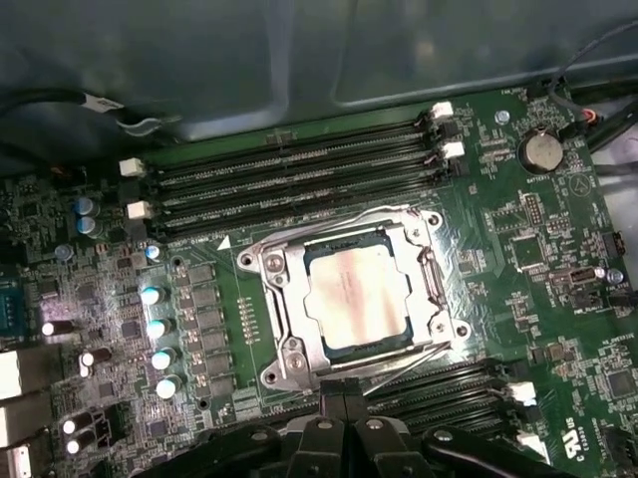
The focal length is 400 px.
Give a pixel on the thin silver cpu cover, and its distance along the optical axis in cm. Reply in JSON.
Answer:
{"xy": [423, 262], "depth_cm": 19.1}

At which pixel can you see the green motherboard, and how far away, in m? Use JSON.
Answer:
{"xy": [538, 249], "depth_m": 0.202}

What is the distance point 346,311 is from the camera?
18.2 cm

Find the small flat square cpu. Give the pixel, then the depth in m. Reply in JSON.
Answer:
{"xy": [357, 300], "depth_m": 0.183}

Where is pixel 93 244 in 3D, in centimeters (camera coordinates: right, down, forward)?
(-10.5, 0.1, 18.4)

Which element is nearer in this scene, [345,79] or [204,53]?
[204,53]

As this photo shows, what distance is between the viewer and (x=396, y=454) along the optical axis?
9.3cm

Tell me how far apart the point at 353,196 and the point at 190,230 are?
0.080 m

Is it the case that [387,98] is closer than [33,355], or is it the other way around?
[33,355]

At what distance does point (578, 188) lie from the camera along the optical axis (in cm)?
20.8

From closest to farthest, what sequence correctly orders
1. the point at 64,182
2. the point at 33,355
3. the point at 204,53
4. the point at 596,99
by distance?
the point at 204,53, the point at 33,355, the point at 64,182, the point at 596,99

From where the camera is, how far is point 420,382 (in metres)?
0.185

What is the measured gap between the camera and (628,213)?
0.735 feet

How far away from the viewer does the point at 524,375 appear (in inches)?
6.85

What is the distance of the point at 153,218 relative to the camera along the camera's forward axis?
0.577ft

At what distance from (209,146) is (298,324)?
9.6 cm

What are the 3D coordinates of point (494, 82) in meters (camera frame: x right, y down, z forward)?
(0.093, -0.084, 0.205)

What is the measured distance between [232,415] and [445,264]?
0.124 metres

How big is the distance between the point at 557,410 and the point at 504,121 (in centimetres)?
14.8

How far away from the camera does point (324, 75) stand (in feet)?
0.546
